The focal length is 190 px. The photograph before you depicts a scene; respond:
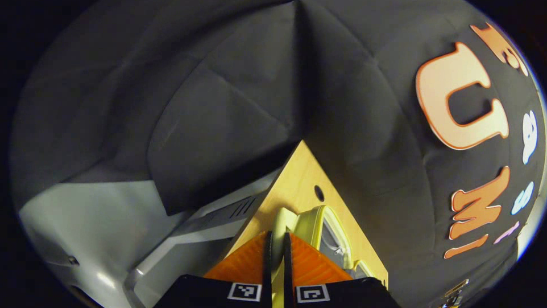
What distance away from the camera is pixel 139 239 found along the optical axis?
681 millimetres

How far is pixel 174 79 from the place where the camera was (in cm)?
45.8

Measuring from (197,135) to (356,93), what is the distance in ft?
1.839

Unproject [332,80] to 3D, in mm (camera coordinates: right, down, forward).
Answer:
(171, -244, 471)

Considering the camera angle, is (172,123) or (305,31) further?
(172,123)

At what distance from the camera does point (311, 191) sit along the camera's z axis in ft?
1.687

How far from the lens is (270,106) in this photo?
23.63 inches

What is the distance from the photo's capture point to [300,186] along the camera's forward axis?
1.553ft

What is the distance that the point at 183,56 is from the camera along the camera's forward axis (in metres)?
0.403

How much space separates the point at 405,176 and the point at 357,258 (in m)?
0.392

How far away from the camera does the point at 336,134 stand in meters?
0.572

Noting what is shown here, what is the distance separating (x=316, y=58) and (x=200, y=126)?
45.8 cm

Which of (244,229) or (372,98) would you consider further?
(372,98)

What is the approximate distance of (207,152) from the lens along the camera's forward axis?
694 millimetres

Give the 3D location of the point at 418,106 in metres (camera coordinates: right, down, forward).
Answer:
(0.414, -0.162, 0.385)

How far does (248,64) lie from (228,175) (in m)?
0.552

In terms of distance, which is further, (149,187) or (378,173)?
(149,187)

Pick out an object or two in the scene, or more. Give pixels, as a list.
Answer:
- lid-side handle [280, 224]
